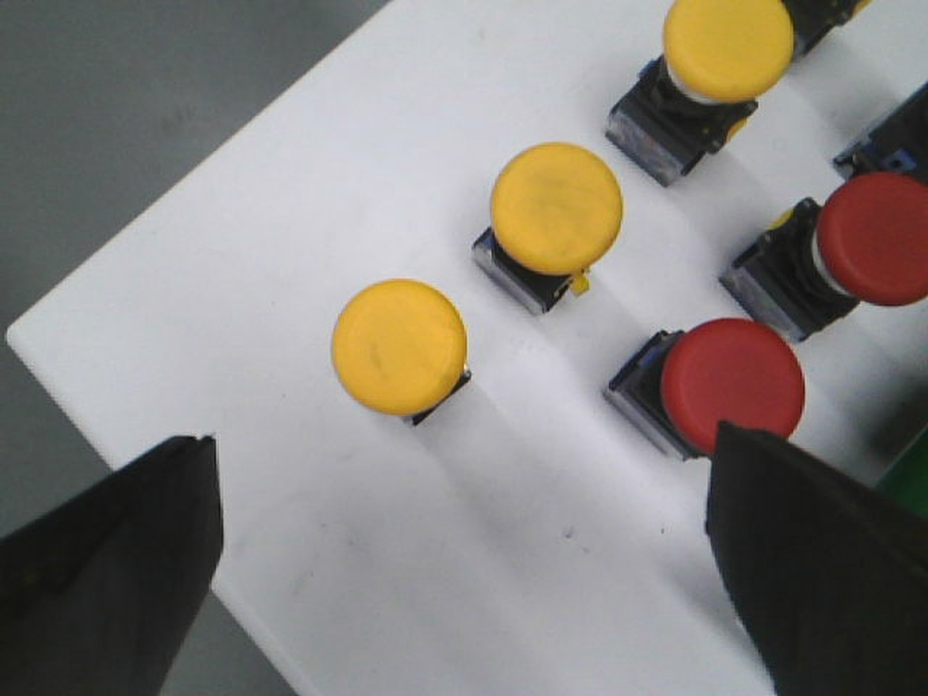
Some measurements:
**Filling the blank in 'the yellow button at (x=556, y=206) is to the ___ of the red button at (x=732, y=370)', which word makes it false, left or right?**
Right

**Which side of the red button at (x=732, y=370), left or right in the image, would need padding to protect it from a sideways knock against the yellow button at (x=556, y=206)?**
Left

